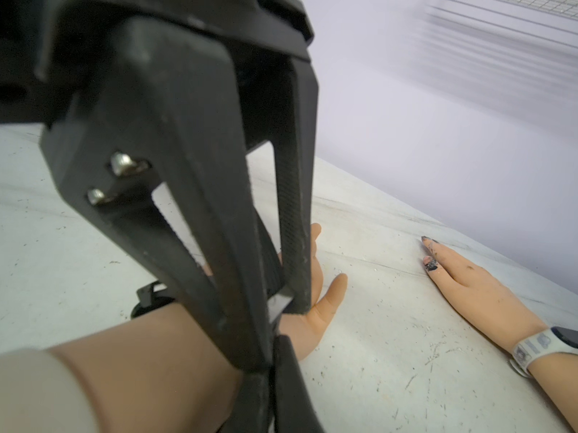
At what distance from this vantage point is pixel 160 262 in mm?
69

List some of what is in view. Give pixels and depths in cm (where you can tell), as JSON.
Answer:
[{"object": "white-banded watch", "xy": [556, 344], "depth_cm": 22.8}, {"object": "black-strapped watch", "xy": [151, 300]}]

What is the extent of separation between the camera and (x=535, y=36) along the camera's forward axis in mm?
401

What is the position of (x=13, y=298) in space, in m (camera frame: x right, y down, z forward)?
(-0.168, 0.046, 0.135)

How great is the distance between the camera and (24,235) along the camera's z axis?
0.546 ft

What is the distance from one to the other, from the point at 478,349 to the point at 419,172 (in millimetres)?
349

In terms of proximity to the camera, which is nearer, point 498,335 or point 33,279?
point 33,279

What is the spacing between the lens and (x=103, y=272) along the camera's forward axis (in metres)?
0.17

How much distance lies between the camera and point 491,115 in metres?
0.45

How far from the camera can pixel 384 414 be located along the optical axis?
17.3 centimetres

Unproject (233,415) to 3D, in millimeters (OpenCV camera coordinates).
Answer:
(-14, 46, 60)

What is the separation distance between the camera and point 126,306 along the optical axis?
0.16 meters

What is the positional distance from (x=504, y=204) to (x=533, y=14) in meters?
0.28

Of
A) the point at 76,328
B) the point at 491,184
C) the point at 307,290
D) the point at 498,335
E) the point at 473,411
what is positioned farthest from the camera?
the point at 491,184

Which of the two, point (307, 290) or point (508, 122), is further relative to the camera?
point (508, 122)

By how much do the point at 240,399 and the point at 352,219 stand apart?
342 millimetres

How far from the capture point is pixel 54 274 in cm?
15.4

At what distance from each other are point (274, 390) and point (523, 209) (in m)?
0.59
